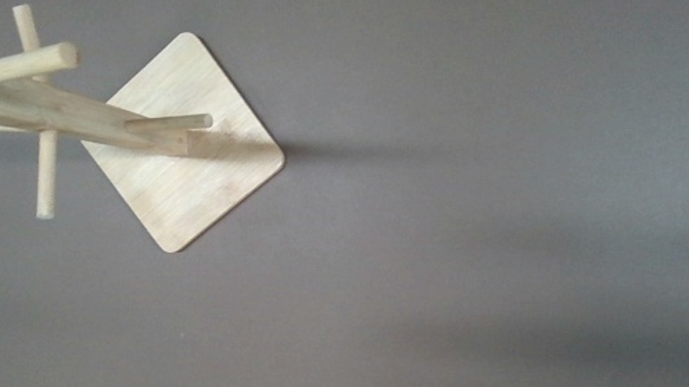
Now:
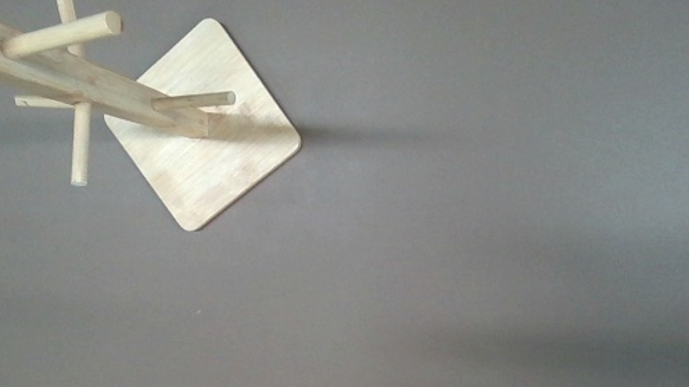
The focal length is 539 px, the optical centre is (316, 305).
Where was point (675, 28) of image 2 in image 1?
[668, 39]
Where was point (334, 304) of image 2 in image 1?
[322, 326]
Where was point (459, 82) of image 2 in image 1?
[447, 96]
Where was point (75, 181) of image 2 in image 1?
[41, 213]
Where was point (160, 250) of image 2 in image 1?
[140, 272]
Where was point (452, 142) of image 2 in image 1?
[441, 157]
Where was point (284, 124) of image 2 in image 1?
[267, 141]
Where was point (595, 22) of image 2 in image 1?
[586, 33]
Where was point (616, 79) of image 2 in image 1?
[608, 92]
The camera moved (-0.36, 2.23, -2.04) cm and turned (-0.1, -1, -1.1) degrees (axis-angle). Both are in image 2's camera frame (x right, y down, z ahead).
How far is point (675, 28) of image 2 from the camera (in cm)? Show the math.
Match in image 1: (668, 39)
Lens distortion: small
With the camera's turn undone = (668, 39) rotated by (0.1, 1, 1.1) degrees = (687, 42)
Parallax in y = 42 - 28 = 14 px
Pixels from centre = 42 - 305 = -263 px
Depth = (focal length * move down - pixels from centre * move ahead) / parallax = (539 * 2.23 - (-263) * (-2.04)) / 14 = (1201.97 - 536.52) / 14 = 665.45 / 14 = 47.5 cm
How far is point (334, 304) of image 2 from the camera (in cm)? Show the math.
Match in image 1: (322, 326)
Lens distortion: small
With the camera's turn undone = (322, 326) rotated by (0.1, 1, 1.1) degrees = (331, 325)
Parallax in y = 325 - 304 = 21 px
Pixels from centre = 325 - 305 = 20 px
Depth = (focal length * move down - pixels from centre * move ahead) / parallax = (539 * 2.23 - 20 * (-2.04)) / 21 = (1201.97 - (-40.8)) / 21 = 1242.77 / 21 = 59.2 cm
